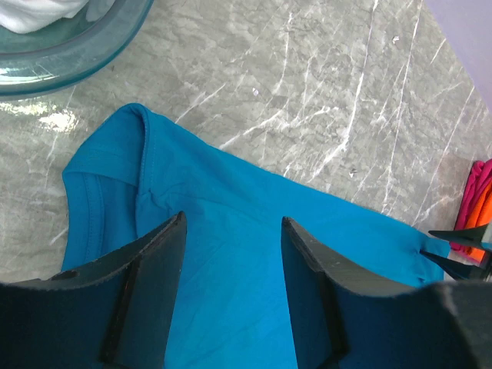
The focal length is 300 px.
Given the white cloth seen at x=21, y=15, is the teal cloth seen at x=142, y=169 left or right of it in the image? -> Right
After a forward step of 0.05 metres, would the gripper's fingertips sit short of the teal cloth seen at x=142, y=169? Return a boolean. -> True
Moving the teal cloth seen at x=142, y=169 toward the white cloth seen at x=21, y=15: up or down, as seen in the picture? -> Up
